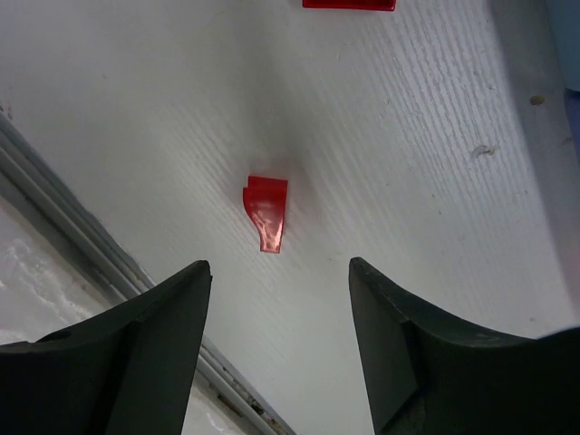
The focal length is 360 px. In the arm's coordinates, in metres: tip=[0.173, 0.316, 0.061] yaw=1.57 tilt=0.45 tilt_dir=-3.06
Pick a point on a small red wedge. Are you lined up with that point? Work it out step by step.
Small red wedge: at (267, 210)
Going straight down, the gripper lands at: (282, 240)
Offset right in the image ≈ -0.007 m
Offset up in the image ≈ 0.016 m
Image right, in the arm's axes = (cos(yaw), sin(yaw)) = (cos(1.57), sin(1.57)) = (0.001, 1.000)
Image up, in the arm's axes = (-sin(yaw), cos(yaw)) = (-1.000, 0.001)
Move = offset right × image right + offset up × image up = -0.007 × (0.001, 1.000) + 0.016 × (-1.000, 0.001) = (-0.016, -0.007) m
New position = tip + move = (0.173, 0.316) + (-0.016, -0.007) = (0.157, 0.309) m
Length of the move = √((-0.016)² + (-0.007)²) = 0.017 m
Lined up (within 0.02 m)? 0.017 < 0.02, so yes
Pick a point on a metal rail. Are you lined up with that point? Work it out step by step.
Metal rail: at (82, 227)
Going straight down, the gripper lands at: (282, 240)
Offset right in the image ≈ -0.107 m
Offset up in the image ≈ 0.000 m
Image right, in the arm's axes = (cos(yaw), sin(yaw)) = (cos(1.57), sin(1.57)) = (0.001, 1.000)
Image up, in the arm's axes = (-sin(yaw), cos(yaw)) = (-1.000, 0.001)
Move = offset right × image right + offset up × image up = -0.107 × (0.001, 1.000) + 0.000 × (-1.000, 0.001) = (0.000, -0.107) m
New position = tip + move = (0.173, 0.316) + (0.000, -0.107) = (0.173, 0.209) m
Length of the move = √(0.000² + (-0.107)²) = 0.107 m
Lined up (within 0.02 m)? 0.107 ≥ 0.02, so no
